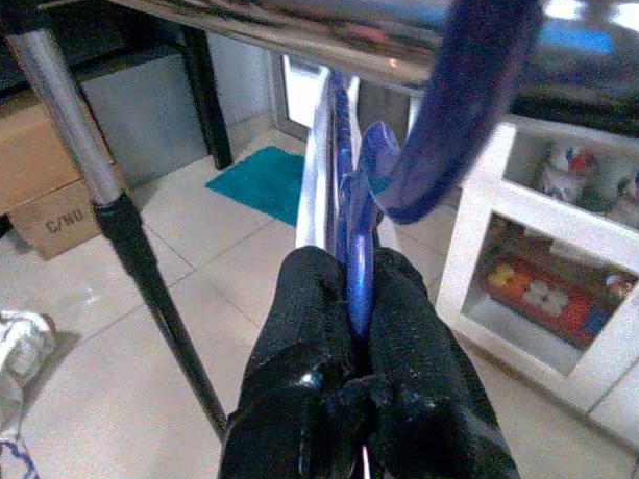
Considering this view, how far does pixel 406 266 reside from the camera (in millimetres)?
86

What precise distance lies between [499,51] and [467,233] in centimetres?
76.1

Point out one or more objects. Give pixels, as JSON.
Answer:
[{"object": "blue hanger", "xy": [359, 233]}]

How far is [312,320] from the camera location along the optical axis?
66 mm

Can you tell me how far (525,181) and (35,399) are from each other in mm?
1160

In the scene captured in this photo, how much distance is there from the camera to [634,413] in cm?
72.1

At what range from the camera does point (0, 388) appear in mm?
915

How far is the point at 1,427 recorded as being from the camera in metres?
0.918

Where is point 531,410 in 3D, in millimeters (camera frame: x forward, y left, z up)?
(860, -434, -353)

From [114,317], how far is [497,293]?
97.9cm

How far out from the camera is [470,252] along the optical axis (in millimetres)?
789

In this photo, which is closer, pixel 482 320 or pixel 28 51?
pixel 28 51

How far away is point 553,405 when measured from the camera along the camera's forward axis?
0.862m

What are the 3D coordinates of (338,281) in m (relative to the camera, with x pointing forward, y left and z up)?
(0.075, -0.003, -0.008)

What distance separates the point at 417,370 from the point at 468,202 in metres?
0.710

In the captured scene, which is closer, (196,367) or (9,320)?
(196,367)

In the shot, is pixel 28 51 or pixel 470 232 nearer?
pixel 28 51

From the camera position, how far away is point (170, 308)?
0.407 metres
